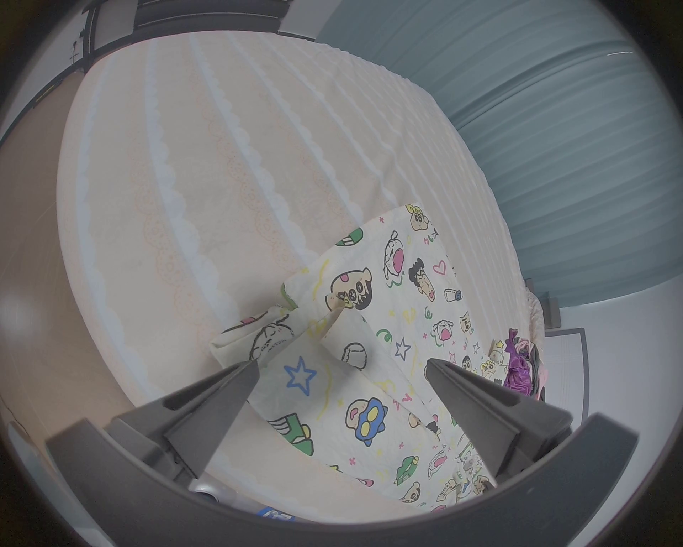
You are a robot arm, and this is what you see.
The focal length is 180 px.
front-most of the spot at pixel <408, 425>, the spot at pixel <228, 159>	the spot at pixel <228, 159>
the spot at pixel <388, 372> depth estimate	0.149 metres
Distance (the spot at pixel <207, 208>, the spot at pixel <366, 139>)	0.252 metres
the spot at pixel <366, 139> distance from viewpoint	0.248 metres
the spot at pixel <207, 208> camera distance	0.116 metres
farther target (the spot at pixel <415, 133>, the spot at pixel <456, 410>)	the spot at pixel <415, 133>
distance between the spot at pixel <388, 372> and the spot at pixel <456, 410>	0.093 metres
